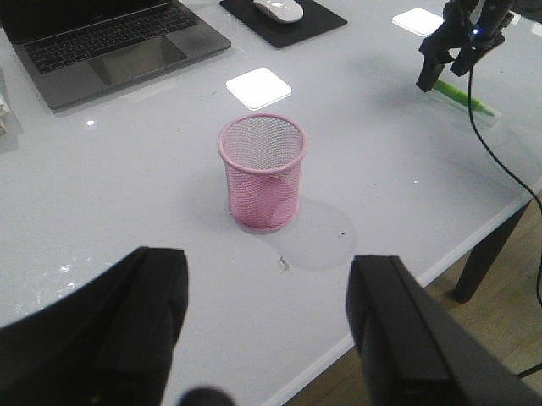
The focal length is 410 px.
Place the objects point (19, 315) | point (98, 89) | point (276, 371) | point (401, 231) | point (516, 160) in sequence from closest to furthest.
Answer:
point (276, 371)
point (19, 315)
point (401, 231)
point (516, 160)
point (98, 89)

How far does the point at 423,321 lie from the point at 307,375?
0.31 meters

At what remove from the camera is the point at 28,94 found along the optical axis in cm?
62.2

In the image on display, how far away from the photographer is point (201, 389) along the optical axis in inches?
13.92

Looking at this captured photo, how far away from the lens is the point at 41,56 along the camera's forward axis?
673 mm

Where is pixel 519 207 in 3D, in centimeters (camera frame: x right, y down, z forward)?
(28.9, 2.7, 48.8)

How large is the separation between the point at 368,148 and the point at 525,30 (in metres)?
0.45

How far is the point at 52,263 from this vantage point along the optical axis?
1.418 ft

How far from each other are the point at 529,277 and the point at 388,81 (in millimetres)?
970

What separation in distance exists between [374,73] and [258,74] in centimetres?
18.5

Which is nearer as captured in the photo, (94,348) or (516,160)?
(94,348)

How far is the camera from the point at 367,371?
95mm

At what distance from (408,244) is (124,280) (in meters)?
0.40

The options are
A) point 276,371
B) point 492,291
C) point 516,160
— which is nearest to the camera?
point 276,371

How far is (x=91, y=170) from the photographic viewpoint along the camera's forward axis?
520mm

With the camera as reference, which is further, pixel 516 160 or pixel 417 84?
pixel 417 84

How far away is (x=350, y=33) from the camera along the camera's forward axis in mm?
746

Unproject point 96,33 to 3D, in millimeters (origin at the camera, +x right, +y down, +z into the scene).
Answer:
(-300, -260, 720)

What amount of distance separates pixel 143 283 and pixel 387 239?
0.39 metres

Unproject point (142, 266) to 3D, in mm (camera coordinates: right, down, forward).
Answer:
(-32, 20, 104)

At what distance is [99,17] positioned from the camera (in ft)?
2.46

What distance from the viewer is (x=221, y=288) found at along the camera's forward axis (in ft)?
1.36

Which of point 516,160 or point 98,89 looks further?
point 98,89
